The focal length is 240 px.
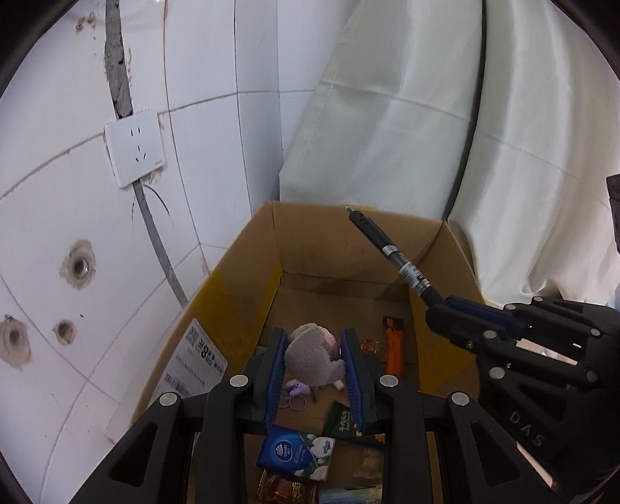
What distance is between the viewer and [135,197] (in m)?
0.261

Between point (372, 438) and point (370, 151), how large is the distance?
1.071ft

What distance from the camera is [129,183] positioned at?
245mm

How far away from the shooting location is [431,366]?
0.224 m

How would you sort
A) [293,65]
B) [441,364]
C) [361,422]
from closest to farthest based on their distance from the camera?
[361,422], [441,364], [293,65]

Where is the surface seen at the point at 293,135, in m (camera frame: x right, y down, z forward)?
(-0.028, -0.198, 0.375)

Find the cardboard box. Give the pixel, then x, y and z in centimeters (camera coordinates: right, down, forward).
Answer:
(247, 248), at (-7.2, -0.4, 27.2)

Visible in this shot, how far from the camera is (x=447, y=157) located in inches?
10.20

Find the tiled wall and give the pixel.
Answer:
(56, 217)

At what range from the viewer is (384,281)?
362 mm

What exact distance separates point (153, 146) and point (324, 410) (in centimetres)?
41.4

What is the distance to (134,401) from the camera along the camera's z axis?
248mm

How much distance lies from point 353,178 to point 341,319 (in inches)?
8.10

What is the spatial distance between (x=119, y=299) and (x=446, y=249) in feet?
1.440

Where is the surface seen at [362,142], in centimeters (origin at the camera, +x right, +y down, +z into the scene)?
(5.9, -12.6, 25.1)

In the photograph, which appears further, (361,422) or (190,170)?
(190,170)

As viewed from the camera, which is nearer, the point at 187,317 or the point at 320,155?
the point at 187,317

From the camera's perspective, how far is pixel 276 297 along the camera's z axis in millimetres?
393

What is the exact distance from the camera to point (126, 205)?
0.248 metres
